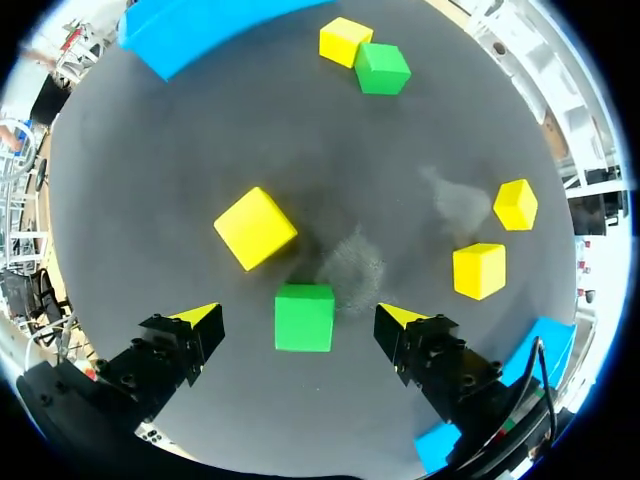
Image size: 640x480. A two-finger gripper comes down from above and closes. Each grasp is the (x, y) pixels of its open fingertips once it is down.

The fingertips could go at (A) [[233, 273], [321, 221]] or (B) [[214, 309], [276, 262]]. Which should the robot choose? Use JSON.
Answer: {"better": "A", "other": "finger_hits_object"}

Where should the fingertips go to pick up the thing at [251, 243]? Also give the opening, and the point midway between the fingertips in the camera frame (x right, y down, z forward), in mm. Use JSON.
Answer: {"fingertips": [[229, 257], [299, 200]], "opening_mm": 53, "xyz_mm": [-25, -2, 118]}

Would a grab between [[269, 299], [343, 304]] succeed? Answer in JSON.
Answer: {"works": true}

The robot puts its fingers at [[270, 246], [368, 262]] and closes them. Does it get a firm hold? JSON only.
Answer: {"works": false, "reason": "misses"}

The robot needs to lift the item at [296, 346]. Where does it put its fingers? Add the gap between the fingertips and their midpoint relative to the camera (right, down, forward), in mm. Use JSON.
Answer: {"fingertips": [[264, 307], [348, 310]], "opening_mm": 50, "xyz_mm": [-1, 44, 117]}

